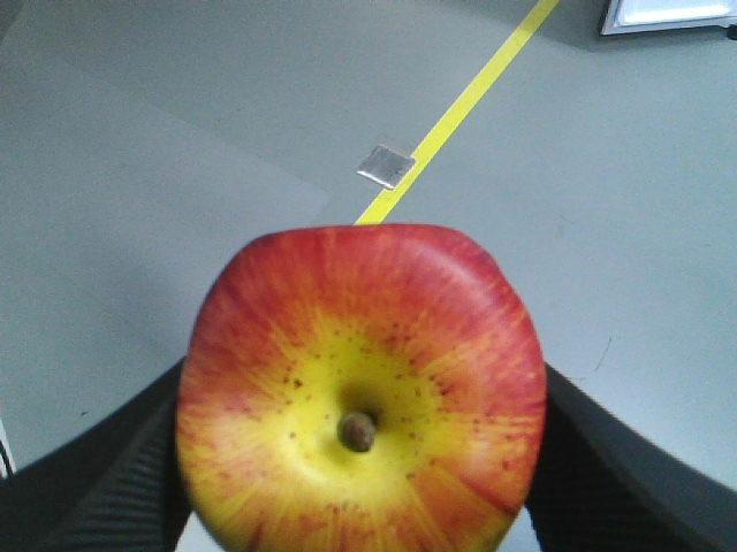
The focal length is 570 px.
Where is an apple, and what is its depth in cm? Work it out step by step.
Pixel: (362, 397)
Edges: (180, 388), (545, 388)
Apparent size = 545 - 180 = 365 px
True size ≈ 6.4 cm
Distance from the camera = focal length · true size / apparent size = 570 · 6.4 / 365 = 10.0 cm
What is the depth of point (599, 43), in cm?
163.1
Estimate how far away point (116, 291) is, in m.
1.349
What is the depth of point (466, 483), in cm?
9.4
